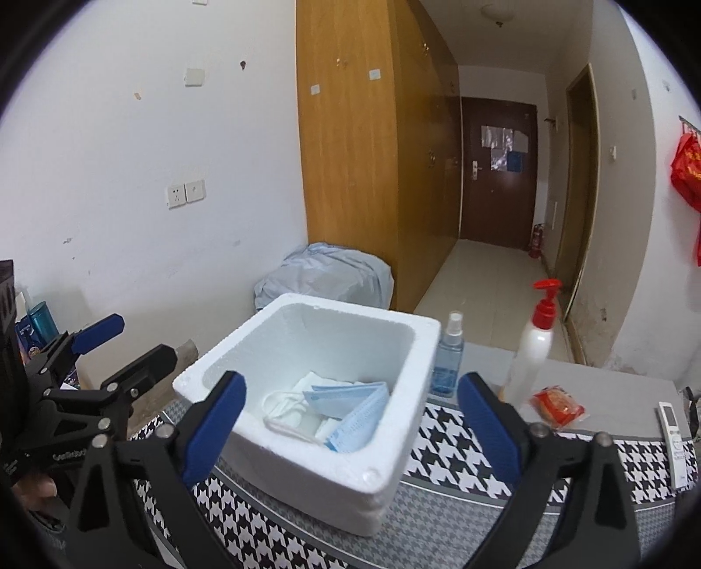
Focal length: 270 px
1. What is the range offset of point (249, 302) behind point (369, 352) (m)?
About 1.058 metres.
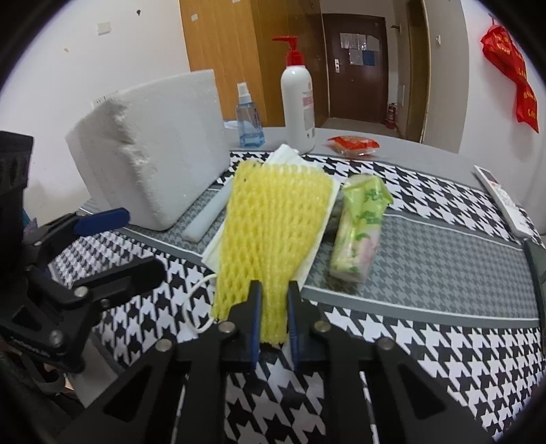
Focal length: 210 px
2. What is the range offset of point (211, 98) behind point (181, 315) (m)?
About 0.092 metres.
